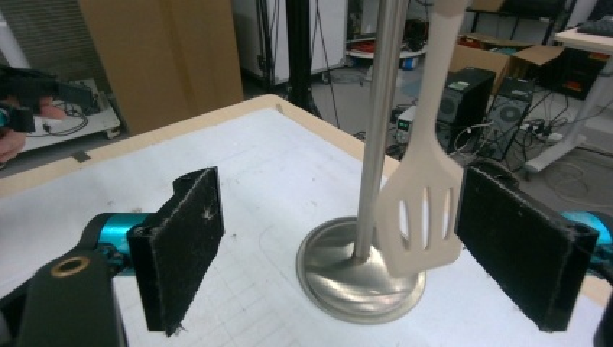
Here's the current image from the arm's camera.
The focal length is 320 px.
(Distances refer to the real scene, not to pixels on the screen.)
[request] How long would a straight line from the point at (476, 84) to the point at (153, 71) be? Reply in plain English.
[reply] About 1.70 meters apart.
[request] Depth to the point at (153, 71), please. Reply in plain English.
[reply] Maybe 1.74 meters.
[request] Need depth of the point at (51, 200) from the camera. Reply in plain English.
[reply] I'd estimate 0.47 meters.
[request] Distance of the point at (476, 84) from the lens? Reply in plain English.
[reply] Roughly 1.53 meters from the viewpoint.
[request] Is the point at (557, 282) farther from the camera than the point at (323, 333), or is it the other way around? Reply in plain English.
[reply] Farther: the point at (323, 333)
[request] farther from camera: the point at (114, 246) or the point at (51, 214)? Reply in plain English.
[reply] Looks like the point at (51, 214).
